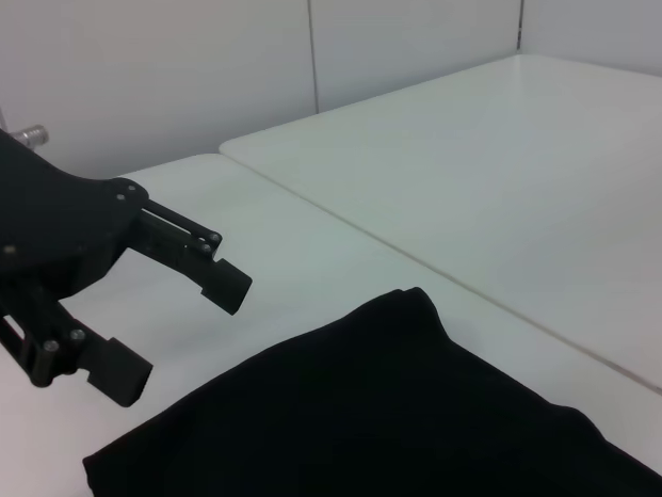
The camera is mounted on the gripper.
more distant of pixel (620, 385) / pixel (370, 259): pixel (370, 259)
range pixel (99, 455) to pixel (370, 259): 26.5 cm
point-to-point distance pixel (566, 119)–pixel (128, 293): 57.1 cm
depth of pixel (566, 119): 80.7 cm
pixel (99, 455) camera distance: 36.3 cm
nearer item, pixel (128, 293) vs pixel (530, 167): pixel (128, 293)
